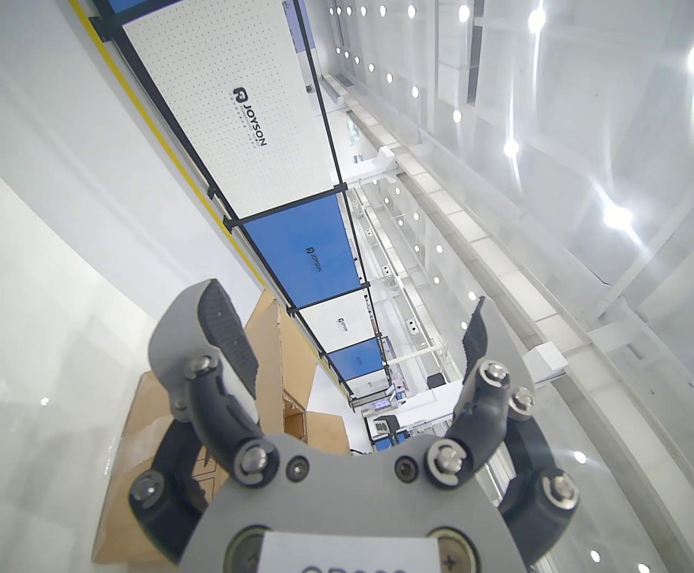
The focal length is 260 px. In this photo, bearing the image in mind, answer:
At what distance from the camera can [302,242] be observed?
9.022 ft

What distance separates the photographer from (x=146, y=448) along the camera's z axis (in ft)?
0.99

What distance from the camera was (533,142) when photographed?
5257mm

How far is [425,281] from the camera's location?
8516mm

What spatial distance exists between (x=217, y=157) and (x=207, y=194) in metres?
0.35

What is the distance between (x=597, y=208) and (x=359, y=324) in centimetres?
512.9

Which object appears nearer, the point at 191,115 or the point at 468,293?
the point at 191,115

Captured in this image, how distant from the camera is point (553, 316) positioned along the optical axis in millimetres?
6144

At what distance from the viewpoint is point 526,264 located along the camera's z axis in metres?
6.88

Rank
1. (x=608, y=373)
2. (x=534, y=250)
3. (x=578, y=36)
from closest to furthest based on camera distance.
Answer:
(x=578, y=36) → (x=608, y=373) → (x=534, y=250)

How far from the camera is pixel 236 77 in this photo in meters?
1.65

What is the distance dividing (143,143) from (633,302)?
26.443 feet

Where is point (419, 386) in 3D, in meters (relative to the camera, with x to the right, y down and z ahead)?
(1.727, 2.584, 6.665)

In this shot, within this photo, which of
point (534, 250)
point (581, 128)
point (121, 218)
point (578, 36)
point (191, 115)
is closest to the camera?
point (121, 218)

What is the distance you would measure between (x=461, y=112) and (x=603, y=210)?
4.14 meters

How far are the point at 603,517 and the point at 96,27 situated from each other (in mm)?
9942

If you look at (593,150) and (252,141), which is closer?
(252,141)

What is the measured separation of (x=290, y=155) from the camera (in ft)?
6.91

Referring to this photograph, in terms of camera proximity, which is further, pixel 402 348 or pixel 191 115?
pixel 402 348

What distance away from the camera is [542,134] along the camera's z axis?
5.00m

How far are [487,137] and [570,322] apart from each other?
16.371ft

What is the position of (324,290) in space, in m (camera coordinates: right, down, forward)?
(-0.365, 0.050, 3.357)

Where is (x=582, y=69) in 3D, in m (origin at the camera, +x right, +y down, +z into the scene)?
(3.702, -3.527, 3.717)
